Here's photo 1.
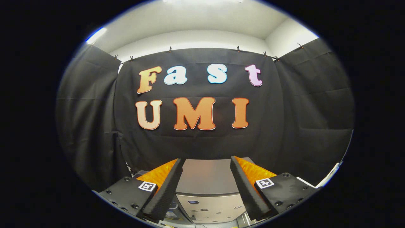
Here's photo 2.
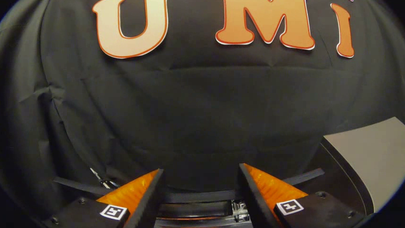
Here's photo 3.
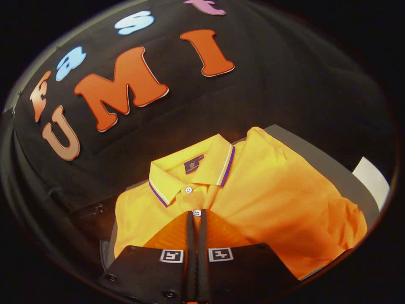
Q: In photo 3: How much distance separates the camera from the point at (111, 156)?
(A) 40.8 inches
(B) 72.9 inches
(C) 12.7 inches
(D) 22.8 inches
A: (D) 22.8 inches
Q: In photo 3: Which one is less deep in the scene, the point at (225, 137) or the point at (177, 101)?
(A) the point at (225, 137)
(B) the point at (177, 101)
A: (B) the point at (177, 101)
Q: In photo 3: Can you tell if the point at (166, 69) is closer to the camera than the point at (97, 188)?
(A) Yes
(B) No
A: (A) Yes
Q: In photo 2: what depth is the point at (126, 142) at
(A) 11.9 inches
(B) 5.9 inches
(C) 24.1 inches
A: (C) 24.1 inches
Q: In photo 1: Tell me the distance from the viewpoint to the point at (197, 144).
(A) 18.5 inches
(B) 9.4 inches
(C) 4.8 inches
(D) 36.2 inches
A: (D) 36.2 inches
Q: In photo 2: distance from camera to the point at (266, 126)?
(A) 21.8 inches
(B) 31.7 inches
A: (A) 21.8 inches
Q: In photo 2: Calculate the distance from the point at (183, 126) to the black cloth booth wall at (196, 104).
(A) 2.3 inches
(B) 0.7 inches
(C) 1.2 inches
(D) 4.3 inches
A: (D) 4.3 inches
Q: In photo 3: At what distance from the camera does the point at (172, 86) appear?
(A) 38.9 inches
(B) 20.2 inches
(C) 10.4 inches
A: (B) 20.2 inches
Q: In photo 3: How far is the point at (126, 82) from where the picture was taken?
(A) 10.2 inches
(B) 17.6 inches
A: (B) 17.6 inches
